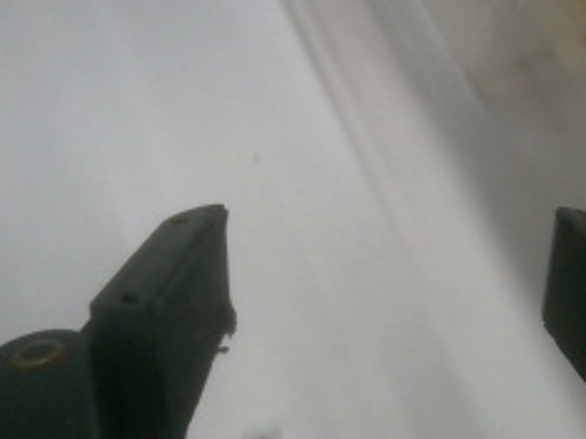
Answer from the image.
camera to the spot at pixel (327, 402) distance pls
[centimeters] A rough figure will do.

Approximately 18 cm.

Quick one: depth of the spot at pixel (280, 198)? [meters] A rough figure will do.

That's 0.20 m.

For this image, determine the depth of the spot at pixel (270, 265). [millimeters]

The depth is 197 mm.

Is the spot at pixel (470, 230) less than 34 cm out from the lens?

yes

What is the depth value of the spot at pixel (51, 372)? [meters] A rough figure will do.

Depth: 0.06 m.

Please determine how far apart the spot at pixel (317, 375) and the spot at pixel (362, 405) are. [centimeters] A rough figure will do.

It's about 2 cm.

